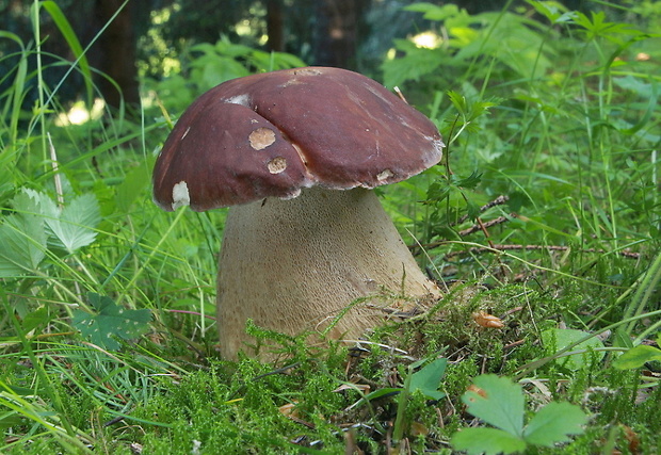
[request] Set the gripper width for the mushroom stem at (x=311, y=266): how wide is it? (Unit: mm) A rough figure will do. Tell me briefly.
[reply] I'd put it at 101 mm.
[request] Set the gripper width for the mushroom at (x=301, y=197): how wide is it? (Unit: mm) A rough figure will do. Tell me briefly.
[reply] I'd put it at 139 mm.
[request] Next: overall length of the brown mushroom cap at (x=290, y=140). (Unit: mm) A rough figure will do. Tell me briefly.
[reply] About 131 mm, I think.
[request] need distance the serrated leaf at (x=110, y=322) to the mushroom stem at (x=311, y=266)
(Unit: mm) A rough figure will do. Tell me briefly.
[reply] 107 mm
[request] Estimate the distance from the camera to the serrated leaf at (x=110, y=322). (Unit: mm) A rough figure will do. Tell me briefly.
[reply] It's about 416 mm away.
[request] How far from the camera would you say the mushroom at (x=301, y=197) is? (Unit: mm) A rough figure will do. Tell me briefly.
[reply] I'd estimate 430 mm.
